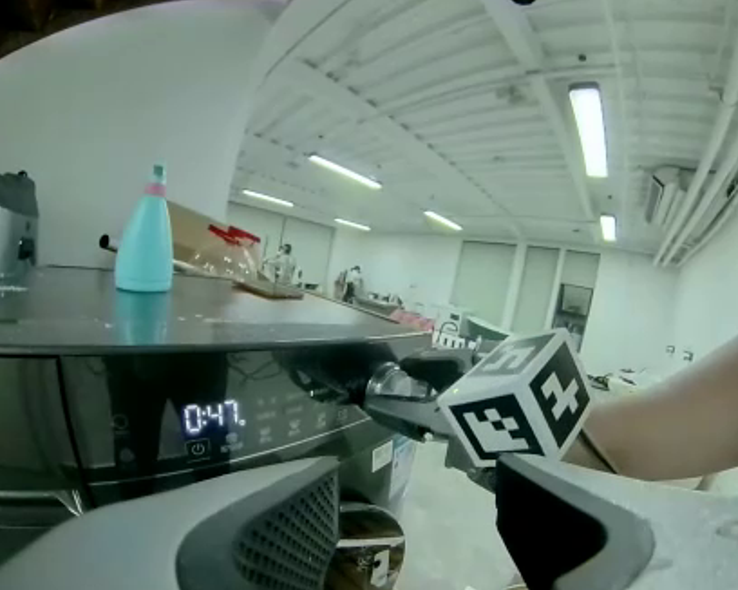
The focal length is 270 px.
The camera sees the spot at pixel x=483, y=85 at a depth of 1.8 m.
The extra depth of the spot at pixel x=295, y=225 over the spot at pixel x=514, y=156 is 3.2 m.
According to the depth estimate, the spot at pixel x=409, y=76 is 2.1 m from the camera.
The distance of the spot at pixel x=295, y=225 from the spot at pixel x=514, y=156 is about 4.6 m.
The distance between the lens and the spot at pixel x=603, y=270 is 3.7 m.
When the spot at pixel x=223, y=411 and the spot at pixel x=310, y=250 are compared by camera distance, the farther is the spot at pixel x=310, y=250.
